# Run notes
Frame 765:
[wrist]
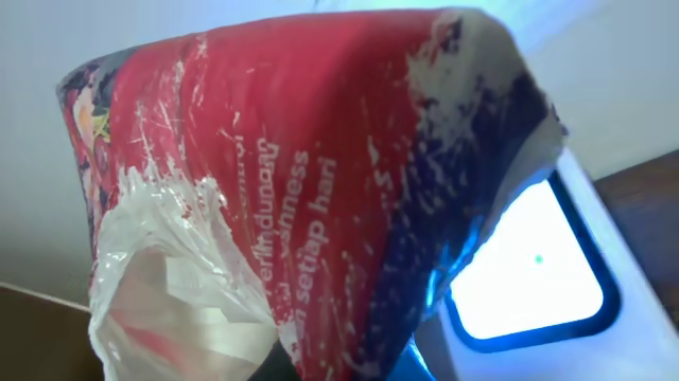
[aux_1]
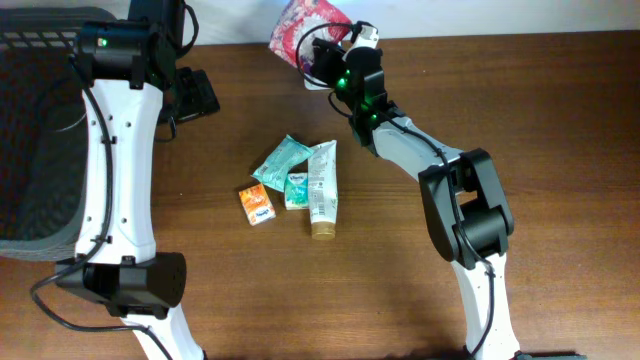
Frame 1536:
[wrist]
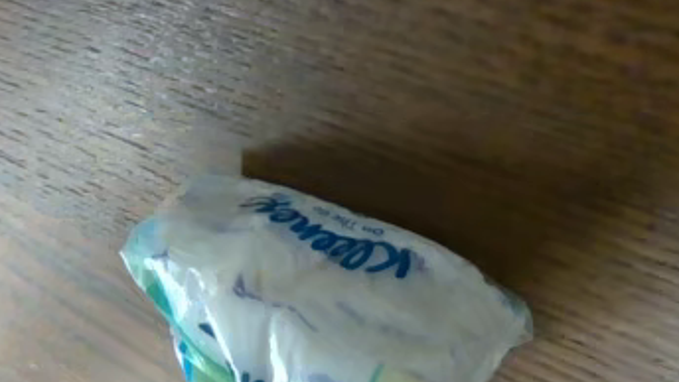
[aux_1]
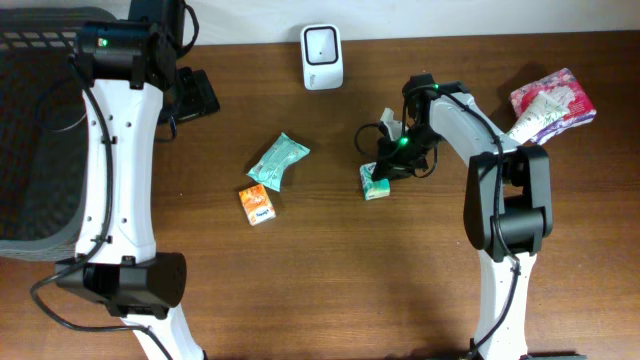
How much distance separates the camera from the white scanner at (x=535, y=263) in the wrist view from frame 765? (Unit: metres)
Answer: 0.156 meters
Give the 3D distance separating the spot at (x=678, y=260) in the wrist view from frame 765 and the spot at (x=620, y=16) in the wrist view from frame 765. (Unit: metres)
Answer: 0.126 meters
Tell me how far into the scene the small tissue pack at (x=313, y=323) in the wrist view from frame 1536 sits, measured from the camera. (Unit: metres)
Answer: 0.073 meters
